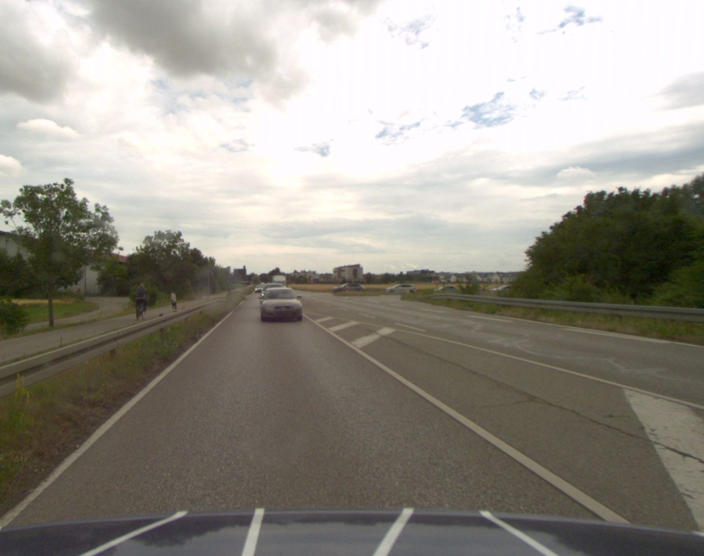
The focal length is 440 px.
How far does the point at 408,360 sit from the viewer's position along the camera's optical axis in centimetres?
962

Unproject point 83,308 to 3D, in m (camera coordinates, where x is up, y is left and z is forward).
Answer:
(-2.85, 25.28, 36.71)

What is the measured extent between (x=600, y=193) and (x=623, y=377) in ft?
128

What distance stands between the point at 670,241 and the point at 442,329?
21.1 m

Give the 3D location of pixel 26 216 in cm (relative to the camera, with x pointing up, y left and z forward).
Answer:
(272, 1429, 1673)

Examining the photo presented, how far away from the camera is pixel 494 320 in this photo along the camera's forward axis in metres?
18.8

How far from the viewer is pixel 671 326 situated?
1304cm

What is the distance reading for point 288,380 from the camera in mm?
7452

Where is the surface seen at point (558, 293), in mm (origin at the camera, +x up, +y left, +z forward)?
(-715, -8433, 21235)

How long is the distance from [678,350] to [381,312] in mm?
13926

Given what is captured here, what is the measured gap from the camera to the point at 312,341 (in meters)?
12.5

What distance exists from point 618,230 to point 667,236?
7.20 ft

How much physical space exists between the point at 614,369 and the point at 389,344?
4825 mm

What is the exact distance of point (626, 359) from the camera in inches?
390

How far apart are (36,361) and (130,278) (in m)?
62.0

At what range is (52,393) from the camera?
17.7 feet

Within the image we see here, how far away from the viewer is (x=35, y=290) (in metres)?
46.7

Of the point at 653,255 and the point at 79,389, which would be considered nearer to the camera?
the point at 79,389

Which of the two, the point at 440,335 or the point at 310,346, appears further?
the point at 440,335

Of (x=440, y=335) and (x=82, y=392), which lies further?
(x=440, y=335)

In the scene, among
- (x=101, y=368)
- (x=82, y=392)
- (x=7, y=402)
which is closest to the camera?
(x=7, y=402)

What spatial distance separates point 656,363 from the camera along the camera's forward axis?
9634mm

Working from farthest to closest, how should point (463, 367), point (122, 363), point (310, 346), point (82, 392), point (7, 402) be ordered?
point (310, 346)
point (463, 367)
point (122, 363)
point (82, 392)
point (7, 402)
